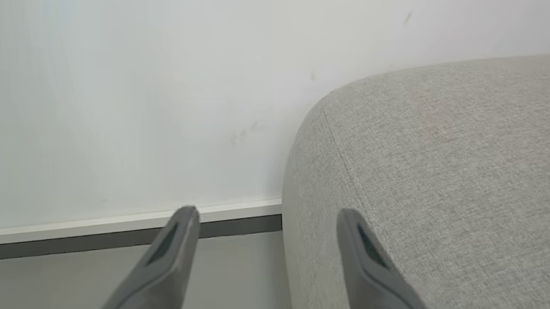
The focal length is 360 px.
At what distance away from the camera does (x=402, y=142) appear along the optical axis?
244 millimetres

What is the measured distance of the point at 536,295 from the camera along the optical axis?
136 mm

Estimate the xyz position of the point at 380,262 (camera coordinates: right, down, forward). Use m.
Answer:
(0.026, 0.027, 0.084)

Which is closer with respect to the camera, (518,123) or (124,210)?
(518,123)

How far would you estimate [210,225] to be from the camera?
0.618 m

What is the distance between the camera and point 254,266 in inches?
22.86

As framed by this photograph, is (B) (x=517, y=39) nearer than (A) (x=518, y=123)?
No

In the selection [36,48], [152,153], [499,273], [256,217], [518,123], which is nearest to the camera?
[499,273]

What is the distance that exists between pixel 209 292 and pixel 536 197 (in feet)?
1.567

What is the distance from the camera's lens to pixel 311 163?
301mm

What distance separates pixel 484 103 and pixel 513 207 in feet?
0.354

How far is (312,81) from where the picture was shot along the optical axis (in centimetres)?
50.1

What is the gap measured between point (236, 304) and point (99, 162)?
30.4cm

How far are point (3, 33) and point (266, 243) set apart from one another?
1.568ft

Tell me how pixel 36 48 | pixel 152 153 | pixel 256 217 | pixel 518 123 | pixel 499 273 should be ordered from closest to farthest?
pixel 499 273
pixel 518 123
pixel 36 48
pixel 152 153
pixel 256 217

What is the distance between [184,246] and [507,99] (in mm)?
260

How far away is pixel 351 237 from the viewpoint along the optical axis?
0.093m

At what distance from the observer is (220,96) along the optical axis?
1.638 ft

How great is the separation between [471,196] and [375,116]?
111 mm

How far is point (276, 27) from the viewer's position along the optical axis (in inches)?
18.07

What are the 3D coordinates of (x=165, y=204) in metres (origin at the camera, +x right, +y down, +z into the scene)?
(-0.187, 0.085, 0.590)

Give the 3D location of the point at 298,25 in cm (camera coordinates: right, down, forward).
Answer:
(2.8, -16.1, 46.1)

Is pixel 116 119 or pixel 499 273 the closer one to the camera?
pixel 499 273
